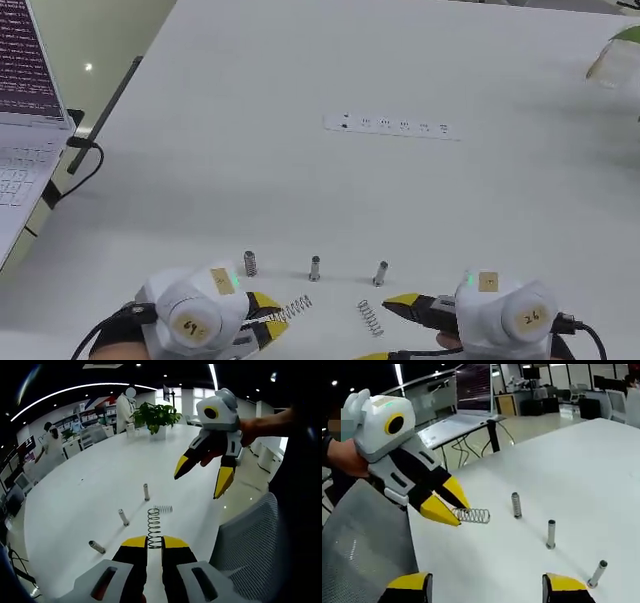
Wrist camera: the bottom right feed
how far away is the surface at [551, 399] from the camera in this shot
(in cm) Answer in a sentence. The camera is 450.2 centimetres from the surface at [551, 399].
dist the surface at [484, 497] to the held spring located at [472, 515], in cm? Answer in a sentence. I get 23.9 centimetres.
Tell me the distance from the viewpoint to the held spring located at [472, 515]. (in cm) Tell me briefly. About 20.0 centimetres from the camera.
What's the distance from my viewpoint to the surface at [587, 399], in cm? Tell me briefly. Close to 339.4 centimetres.
